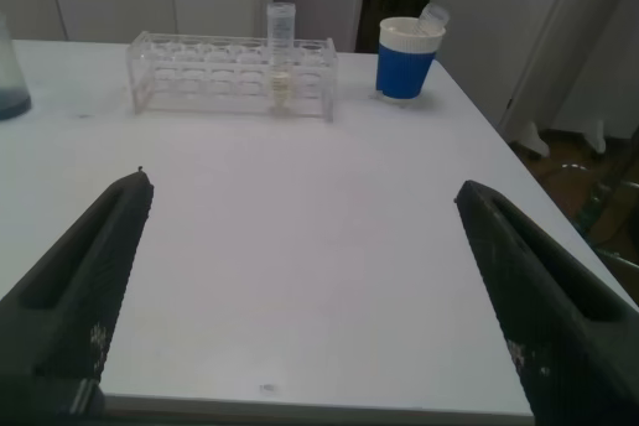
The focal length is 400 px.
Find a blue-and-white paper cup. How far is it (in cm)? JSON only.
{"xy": [406, 46], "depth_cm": 47.3}
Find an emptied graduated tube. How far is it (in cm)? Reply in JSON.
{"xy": [280, 10], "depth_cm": 42.7}
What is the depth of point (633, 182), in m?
1.450
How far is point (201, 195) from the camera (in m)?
0.368
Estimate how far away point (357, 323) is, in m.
0.267
